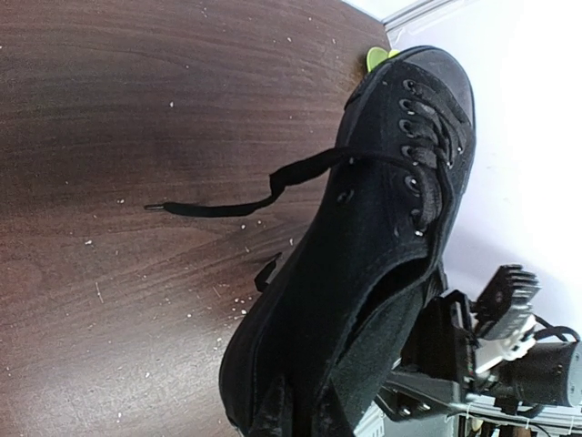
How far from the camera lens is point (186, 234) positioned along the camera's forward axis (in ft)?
0.931

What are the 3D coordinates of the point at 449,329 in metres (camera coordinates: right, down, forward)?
(0.120, 0.080, 0.214)

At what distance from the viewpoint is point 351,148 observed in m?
0.122

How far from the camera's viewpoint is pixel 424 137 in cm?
13.4

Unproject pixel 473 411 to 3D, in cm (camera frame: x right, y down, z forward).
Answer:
(45.1, 47.4, 60.7)

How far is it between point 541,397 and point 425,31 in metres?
0.749

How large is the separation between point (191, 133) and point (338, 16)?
16.14 inches

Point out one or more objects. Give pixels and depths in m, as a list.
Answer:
- shoe [364, 246]: 0.094 m

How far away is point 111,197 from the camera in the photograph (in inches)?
9.37

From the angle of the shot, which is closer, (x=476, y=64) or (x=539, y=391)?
(x=539, y=391)

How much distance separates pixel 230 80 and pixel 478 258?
611mm

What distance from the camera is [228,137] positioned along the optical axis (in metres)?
0.323

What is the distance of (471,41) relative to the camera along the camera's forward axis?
51.6 centimetres

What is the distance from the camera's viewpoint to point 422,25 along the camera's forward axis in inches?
23.12

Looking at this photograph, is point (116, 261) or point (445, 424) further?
point (445, 424)

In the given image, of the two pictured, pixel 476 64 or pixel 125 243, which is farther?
pixel 476 64

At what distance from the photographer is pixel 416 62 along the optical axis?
0.156 m

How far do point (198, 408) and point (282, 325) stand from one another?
0.252 metres
